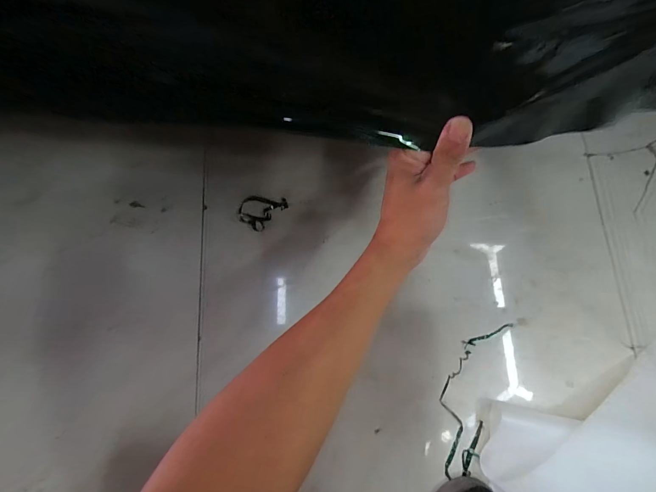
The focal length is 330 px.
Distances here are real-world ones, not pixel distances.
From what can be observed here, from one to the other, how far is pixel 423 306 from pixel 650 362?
12.26 inches

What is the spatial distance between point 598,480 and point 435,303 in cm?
27.8

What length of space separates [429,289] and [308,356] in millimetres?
304

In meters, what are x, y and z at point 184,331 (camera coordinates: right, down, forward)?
(-0.222, 0.131, 0.516)

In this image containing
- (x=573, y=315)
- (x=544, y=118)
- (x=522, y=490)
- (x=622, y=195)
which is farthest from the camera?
(x=622, y=195)

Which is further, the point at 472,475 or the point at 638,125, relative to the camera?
the point at 638,125

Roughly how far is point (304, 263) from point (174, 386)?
0.270 m

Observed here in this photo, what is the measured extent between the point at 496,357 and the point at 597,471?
0.165 m

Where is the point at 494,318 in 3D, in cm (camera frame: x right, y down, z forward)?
(23.6, 10.3, 47.3)

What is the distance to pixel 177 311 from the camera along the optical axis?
1.665 feet

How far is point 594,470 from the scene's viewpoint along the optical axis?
16.10 inches

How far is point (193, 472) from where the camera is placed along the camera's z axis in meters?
0.192

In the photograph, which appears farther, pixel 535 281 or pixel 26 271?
pixel 26 271

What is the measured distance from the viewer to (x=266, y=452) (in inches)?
7.85

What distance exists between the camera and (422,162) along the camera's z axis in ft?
0.847

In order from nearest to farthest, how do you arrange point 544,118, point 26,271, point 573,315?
1. point 544,118
2. point 573,315
3. point 26,271

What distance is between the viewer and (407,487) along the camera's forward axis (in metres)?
0.425

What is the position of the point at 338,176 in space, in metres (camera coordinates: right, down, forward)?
(0.016, -0.108, 0.521)

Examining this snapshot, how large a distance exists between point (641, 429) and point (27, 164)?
96.0 cm

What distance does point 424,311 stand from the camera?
47.6 centimetres

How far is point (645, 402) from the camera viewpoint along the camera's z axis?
0.432 metres

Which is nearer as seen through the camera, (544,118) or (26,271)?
(544,118)

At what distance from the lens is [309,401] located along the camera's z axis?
0.215 meters
